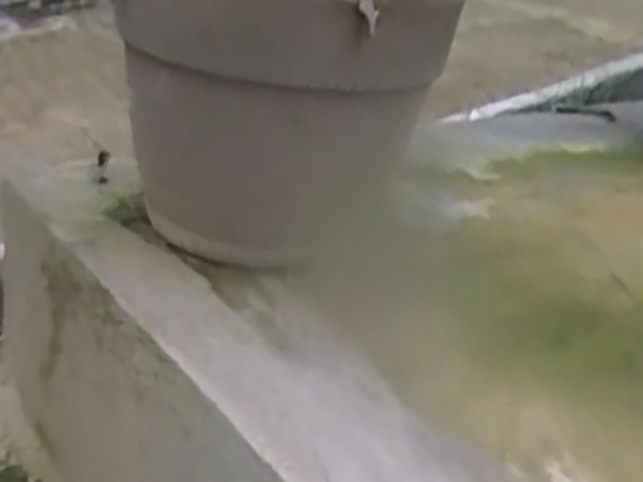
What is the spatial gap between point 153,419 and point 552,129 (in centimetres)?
71.0

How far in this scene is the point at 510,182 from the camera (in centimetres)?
86.5

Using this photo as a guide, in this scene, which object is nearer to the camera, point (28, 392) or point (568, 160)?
point (28, 392)

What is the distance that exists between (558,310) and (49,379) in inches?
16.47

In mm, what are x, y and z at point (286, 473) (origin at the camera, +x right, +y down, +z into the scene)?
(-18, 120, 417)

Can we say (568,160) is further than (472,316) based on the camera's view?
Yes

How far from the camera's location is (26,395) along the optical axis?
2.353 ft

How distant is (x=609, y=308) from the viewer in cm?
64.0

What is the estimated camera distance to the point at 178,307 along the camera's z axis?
0.532 meters

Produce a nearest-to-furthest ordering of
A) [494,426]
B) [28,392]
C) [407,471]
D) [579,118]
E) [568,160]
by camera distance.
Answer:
[407,471], [494,426], [28,392], [568,160], [579,118]

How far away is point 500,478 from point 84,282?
0.319 metres

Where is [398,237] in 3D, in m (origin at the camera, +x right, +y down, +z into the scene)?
(0.067, -0.003, 0.691)

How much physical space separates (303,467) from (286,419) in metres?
0.040

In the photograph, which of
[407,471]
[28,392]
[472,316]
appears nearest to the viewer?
[407,471]

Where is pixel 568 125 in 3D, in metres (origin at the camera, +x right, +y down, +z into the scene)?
(0.331, -0.155, 1.079)

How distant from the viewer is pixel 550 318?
24.00 inches

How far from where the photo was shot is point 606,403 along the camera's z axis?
0.524 metres

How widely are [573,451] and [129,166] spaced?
1.448 ft

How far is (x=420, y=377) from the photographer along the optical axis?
1.728ft

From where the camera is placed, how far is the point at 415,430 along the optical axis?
480mm

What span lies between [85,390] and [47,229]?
12.9 cm

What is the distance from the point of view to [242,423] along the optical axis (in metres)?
0.451
